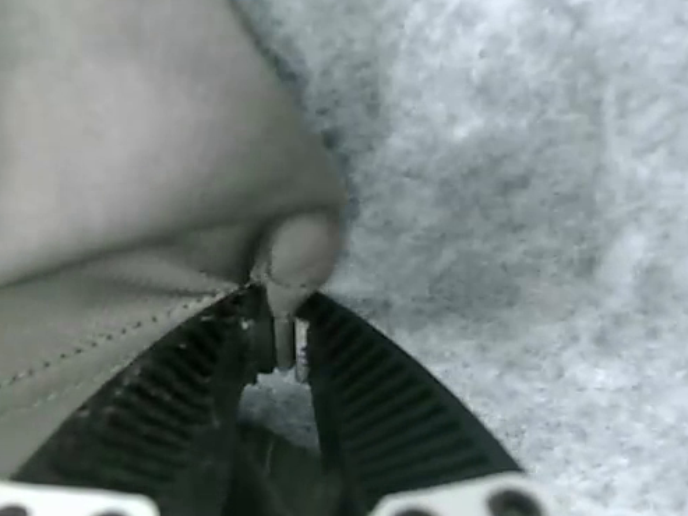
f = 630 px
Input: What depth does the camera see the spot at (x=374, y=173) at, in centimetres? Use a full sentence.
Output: The depth at the spot at (x=374, y=173) is 10.2 cm.
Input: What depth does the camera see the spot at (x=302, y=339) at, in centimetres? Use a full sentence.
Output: The depth at the spot at (x=302, y=339) is 11.8 cm.
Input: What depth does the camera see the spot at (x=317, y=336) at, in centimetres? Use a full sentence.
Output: The depth at the spot at (x=317, y=336) is 11.4 cm.
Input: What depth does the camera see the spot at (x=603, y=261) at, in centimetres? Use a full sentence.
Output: The depth at the spot at (x=603, y=261) is 11.3 cm.
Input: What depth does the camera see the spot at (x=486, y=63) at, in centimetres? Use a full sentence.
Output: The depth at the spot at (x=486, y=63) is 9.0 cm.
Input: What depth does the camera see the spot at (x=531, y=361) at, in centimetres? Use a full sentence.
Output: The depth at the spot at (x=531, y=361) is 12.9 cm.
